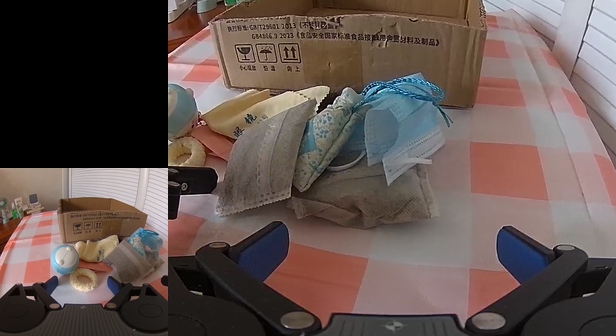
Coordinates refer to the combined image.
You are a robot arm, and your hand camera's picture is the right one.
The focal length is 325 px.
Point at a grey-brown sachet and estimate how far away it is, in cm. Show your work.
Pixel: (370, 201)
Endpoints: (289, 205), (430, 183)
Size in pixels = √((430 − 289)² + (205 − 183)²) = 143 px
Real size ≈ 8.6 cm
Distance = focal length × real size ÷ size in pixels = 325 × 8.6 ÷ 143 = 19.5 cm
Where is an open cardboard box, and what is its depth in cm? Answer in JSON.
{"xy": [353, 53], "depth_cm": 26.0}
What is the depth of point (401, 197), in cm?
18.5
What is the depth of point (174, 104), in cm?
21.2
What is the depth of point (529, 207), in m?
0.199
